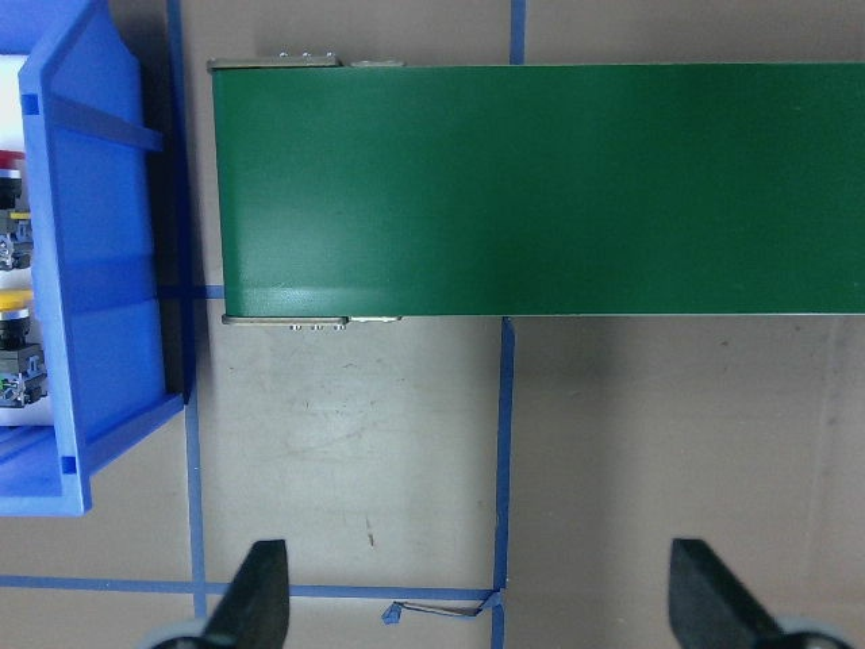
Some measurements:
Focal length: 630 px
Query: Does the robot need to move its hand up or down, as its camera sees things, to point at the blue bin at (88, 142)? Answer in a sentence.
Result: The gripper, to aim squarely at the blue bin at (88, 142), must move in the image up.
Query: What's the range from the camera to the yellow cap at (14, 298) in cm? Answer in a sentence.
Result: In this image, the depth of the yellow cap at (14, 298) is roughly 41.8 centimetres.
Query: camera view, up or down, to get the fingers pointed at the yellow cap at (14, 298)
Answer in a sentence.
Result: To face the yellow cap at (14, 298) head-on, the arm should shift in its camera frame up.
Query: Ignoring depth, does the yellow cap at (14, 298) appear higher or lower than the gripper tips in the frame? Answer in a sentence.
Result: The yellow cap at (14, 298) is higher in the frame.
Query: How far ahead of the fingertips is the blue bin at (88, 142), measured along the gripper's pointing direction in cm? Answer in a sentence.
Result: The forward distance from the fingertips along the tool axis to the blue bin at (88, 142) is 22.2 centimetres.
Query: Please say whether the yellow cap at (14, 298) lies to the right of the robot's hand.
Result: no
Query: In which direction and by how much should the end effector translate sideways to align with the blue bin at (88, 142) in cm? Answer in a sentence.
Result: The left-right offset of the blue bin at (88, 142) with respect to the end effector is 21.8 centimetres to the left.
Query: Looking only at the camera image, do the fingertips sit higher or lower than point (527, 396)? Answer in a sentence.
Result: The fingertips are lower in the camera image.
